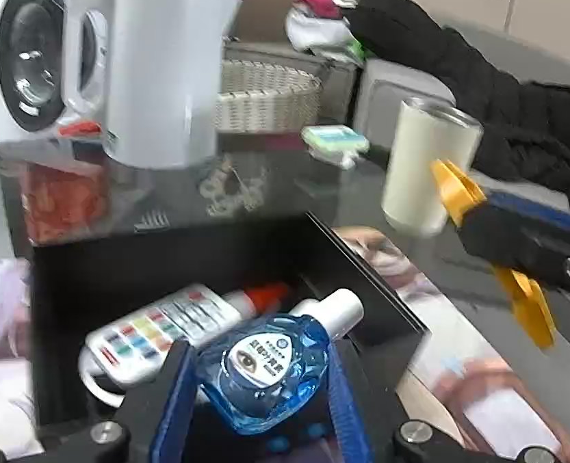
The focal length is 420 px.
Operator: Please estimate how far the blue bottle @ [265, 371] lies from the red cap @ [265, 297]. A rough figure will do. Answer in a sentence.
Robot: As the crow flies, the blue bottle @ [265, 371] to the red cap @ [265, 297] is 0.16 m.
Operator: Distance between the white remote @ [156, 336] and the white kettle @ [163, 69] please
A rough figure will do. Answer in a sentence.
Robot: Between the white remote @ [156, 336] and the white kettle @ [163, 69], the distance is 0.32 m.
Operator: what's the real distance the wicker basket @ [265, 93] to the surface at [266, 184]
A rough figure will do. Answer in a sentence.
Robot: From the wicker basket @ [265, 93] to the surface at [266, 184] it is 0.51 m.
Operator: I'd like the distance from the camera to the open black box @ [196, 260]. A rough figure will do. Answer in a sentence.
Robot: The camera sees the open black box @ [196, 260] at a depth of 0.25 m.
